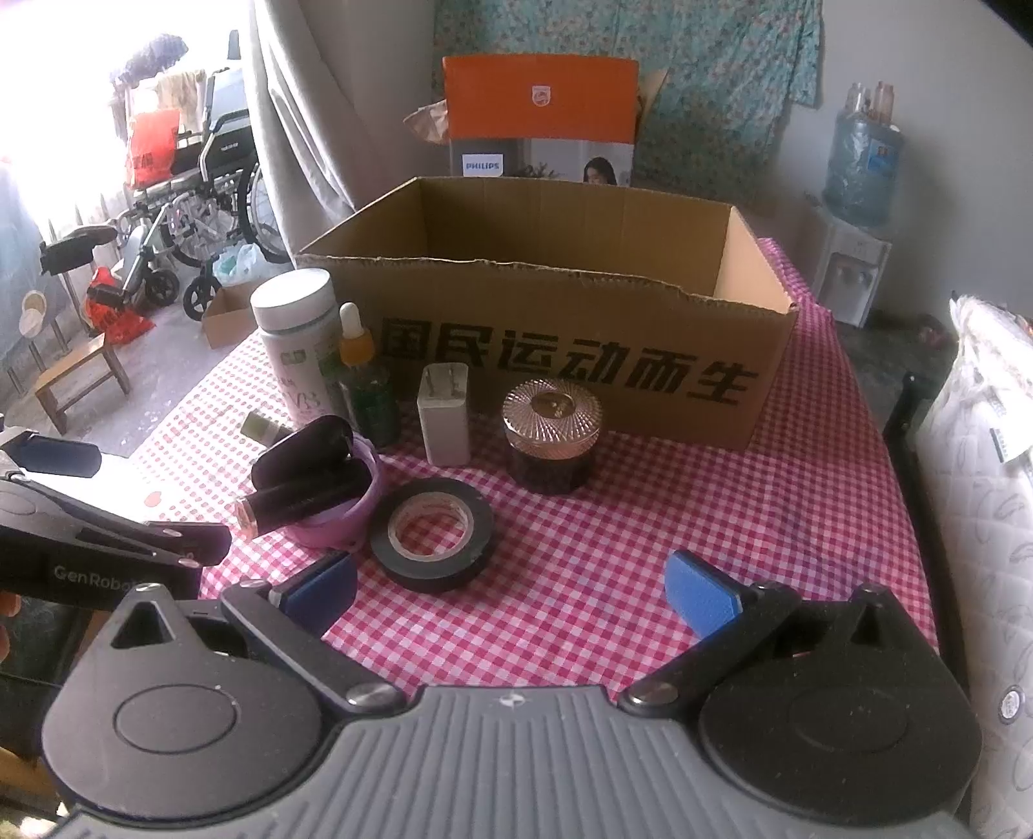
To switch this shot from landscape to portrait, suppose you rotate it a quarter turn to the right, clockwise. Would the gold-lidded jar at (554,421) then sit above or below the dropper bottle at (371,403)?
Below.

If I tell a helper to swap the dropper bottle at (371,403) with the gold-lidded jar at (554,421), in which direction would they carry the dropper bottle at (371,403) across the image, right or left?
Right.

